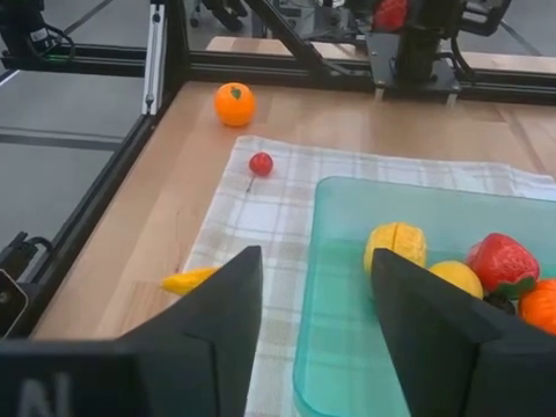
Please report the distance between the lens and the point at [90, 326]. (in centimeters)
29.0 cm
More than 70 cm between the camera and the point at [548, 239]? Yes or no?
No
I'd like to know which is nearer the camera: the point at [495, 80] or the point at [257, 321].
The point at [257, 321]
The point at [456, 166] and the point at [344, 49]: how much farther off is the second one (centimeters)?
23.9 cm
